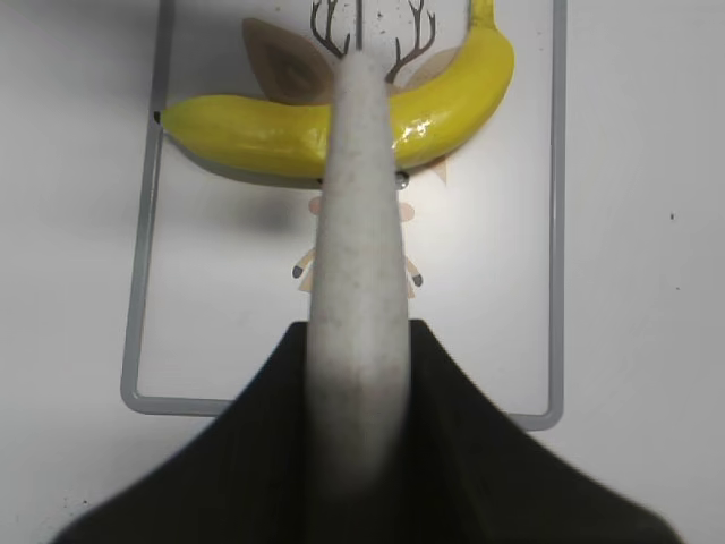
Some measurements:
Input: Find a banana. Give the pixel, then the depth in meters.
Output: [248, 130], 0.27 m
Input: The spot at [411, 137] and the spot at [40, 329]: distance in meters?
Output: 0.21 m
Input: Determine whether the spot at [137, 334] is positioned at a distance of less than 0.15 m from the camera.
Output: no
